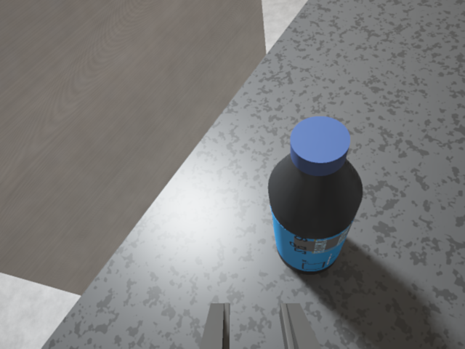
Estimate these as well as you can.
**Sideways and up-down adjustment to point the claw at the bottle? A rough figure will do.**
4 centimetres to the right, 2 centimetres up

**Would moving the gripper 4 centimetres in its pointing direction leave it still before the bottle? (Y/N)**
Y

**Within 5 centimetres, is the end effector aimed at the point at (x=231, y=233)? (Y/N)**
N

